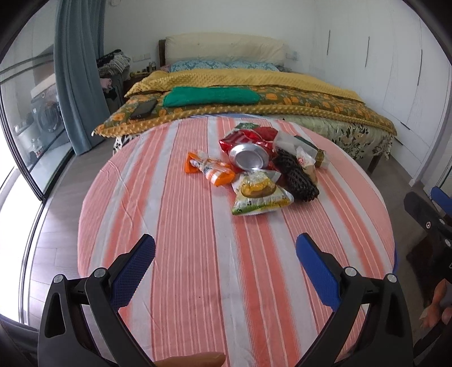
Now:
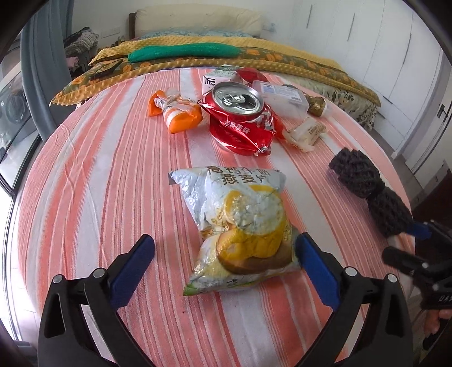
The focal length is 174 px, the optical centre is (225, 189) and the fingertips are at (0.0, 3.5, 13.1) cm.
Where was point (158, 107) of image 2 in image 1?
[195, 167]
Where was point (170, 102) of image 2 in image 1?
[205, 163]
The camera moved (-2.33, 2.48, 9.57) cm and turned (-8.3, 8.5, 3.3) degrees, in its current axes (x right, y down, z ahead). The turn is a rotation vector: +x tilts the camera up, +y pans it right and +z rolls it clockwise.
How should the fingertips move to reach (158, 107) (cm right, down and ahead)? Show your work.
Same point in image 1: (195, 167)
Lens distortion: too large to triangulate
Depth by eye: about 20.0 cm
Right of the camera: about -8.8 cm
Down from the camera: about -10.8 cm
Offset = (right, down, depth) - fingertips = (-8.8, -10.8, 20.0) - (0.0, 3.5, 13.1) = (-8.8, -14.3, 6.9) cm
Between the fingers? no
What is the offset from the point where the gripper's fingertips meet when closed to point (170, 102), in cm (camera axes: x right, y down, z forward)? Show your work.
Same point in image 1: (205, 163)
Lens distortion: too large to triangulate
Depth by eye: about 18.6 cm
Right of the camera: about -6.8 cm
Down from the camera: about -10.6 cm
Offset = (right, down, depth) - fingertips = (-6.8, -10.6, 18.6) - (0.0, 3.5, 13.1) = (-6.8, -14.1, 5.5) cm
Between the fingers? no
